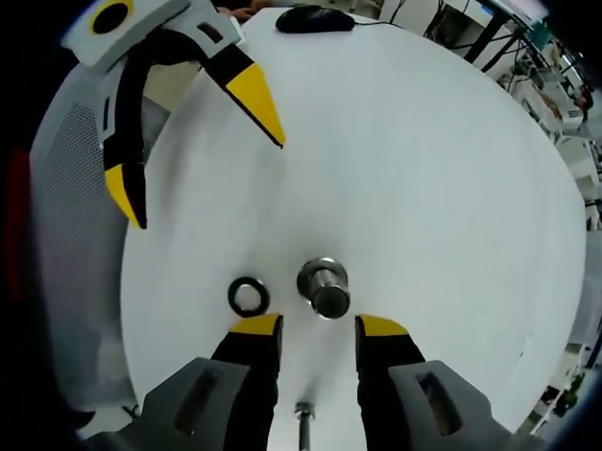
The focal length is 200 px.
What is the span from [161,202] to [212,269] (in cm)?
8.5

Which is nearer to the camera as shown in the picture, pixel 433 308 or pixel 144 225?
pixel 144 225

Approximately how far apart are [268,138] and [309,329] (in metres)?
0.163

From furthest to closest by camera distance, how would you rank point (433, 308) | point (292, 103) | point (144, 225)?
1. point (292, 103)
2. point (433, 308)
3. point (144, 225)

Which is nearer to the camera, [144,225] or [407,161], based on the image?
[144,225]

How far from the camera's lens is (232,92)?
0.083m

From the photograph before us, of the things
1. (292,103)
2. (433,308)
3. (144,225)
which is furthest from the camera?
(292,103)

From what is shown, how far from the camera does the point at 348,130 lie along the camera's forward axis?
0.163 meters

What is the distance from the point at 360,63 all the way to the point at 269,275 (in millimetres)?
244

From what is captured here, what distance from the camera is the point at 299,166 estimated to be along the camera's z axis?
16.1 cm

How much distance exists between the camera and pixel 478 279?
0.143 meters

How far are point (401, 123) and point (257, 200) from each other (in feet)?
0.502

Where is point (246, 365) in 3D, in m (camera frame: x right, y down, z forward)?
(-0.023, 0.056, 0.066)

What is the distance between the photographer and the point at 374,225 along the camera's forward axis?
153mm

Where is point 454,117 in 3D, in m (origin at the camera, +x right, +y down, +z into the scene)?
(0.176, -0.128, 0.162)

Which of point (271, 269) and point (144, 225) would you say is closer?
point (144, 225)

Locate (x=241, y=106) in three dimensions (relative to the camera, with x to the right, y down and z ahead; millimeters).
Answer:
(-31, -61, 89)

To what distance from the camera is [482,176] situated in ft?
0.504

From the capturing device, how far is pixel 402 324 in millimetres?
144

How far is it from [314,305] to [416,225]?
11.8 cm

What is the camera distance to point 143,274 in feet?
0.517

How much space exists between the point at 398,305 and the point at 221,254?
0.152 metres

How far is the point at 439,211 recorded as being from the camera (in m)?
0.152
